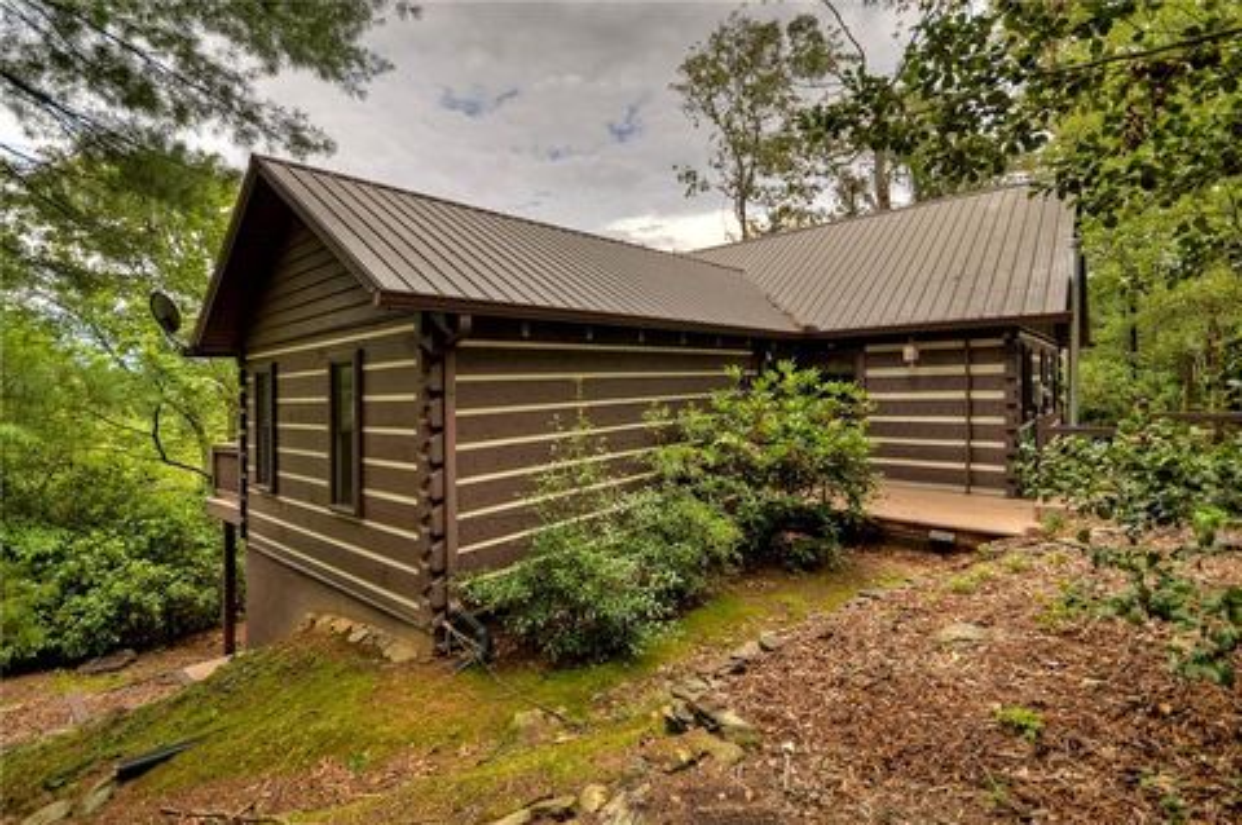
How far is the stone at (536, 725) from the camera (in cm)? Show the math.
Edges: (510, 726), (562, 726)
True size ≈ 33.2 cm
Size in the image = 562 - 510 = 52 px
Focal length ≈ 640 px
Depth = focal length · true size / size in the image = 640 · 33.2 / 52 = 408.6 cm
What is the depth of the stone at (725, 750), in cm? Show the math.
Edges: (705, 742), (744, 756)
True size ≈ 17.4 cm
Size in the image = √((744 - 705)² + (756 - 742)²) = 41 px
Depth = focal length · true size / size in the image = 640 · 17.4 / 41 = 271.6 cm
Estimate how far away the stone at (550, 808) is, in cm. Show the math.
Edges: (530, 812), (578, 806)
True size ≈ 19.1 cm
Size in the image = √((578 - 530)² + (812 - 806)²) = 48 px
Depth = focal length · true size / size in the image = 640 · 19.1 / 48 = 254.7 cm
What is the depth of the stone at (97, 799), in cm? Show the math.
Edges: (114, 779), (79, 814)
True size ≈ 37.4 cm
Size in the image = √((114 - 79)² + (814 - 779)²) = 49 px
Depth = focal length · true size / size in the image = 640 · 37.4 / 49 = 488.5 cm
